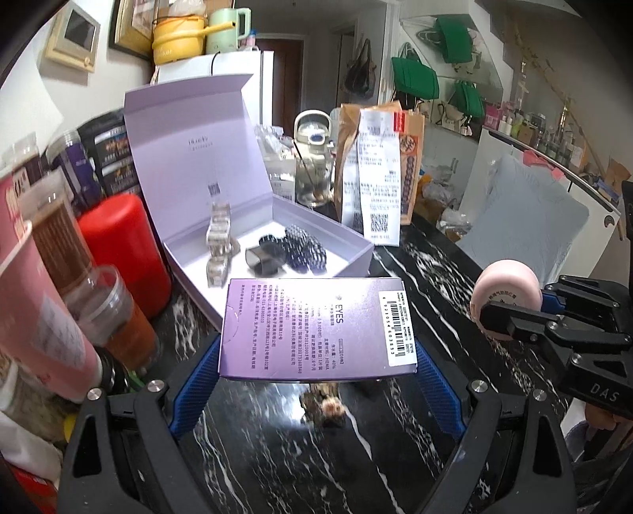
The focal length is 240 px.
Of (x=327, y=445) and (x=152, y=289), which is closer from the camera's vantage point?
(x=327, y=445)

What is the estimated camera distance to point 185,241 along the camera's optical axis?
13.26 inches

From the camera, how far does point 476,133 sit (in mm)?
1878

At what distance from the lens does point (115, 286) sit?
0.564 ft

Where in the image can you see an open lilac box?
(348,261)

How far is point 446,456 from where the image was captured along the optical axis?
0.539 ft

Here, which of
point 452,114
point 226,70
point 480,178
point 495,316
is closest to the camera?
point 495,316

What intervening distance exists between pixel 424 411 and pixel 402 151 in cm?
41.1

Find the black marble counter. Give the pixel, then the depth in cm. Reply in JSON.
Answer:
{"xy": [396, 455], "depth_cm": 17.4}

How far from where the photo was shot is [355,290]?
0.117 m

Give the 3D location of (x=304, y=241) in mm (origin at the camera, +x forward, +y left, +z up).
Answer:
(371, 17, 40)

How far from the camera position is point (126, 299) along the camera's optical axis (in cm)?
18.7

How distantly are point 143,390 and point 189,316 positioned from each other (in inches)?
9.80

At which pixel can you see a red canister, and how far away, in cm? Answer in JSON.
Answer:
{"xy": [123, 253], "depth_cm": 20.7}

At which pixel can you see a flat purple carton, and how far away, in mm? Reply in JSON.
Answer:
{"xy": [319, 328], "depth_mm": 107}

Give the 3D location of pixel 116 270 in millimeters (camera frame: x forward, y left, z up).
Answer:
(187, 203, -3)

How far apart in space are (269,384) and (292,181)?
14.84 inches

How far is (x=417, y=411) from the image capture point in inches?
8.27

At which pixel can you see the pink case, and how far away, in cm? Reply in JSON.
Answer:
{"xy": [505, 295], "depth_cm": 10.8}

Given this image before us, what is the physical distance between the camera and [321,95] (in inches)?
111.66

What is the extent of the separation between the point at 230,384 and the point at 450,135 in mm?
2539

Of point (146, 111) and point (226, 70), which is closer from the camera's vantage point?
point (146, 111)
